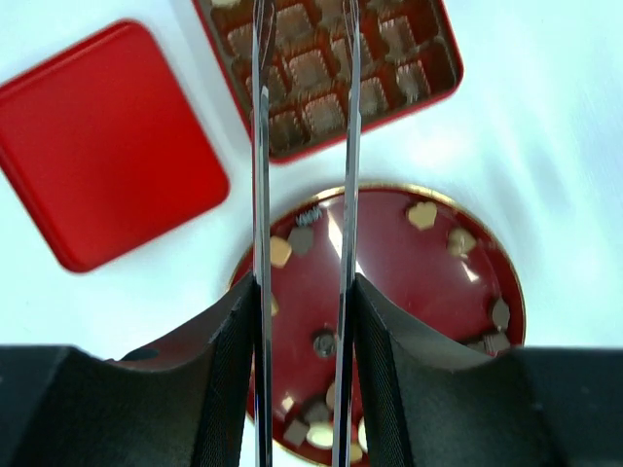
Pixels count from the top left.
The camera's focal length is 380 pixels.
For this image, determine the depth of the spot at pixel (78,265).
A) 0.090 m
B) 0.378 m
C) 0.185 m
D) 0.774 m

B) 0.378 m

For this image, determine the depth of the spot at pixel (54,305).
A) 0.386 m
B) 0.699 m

A) 0.386 m

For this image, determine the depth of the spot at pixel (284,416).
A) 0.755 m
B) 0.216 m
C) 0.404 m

C) 0.404 m

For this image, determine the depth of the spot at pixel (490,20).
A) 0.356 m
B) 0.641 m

A) 0.356 m

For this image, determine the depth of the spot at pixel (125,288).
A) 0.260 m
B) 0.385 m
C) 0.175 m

B) 0.385 m

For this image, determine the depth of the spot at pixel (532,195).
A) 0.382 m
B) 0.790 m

A) 0.382 m

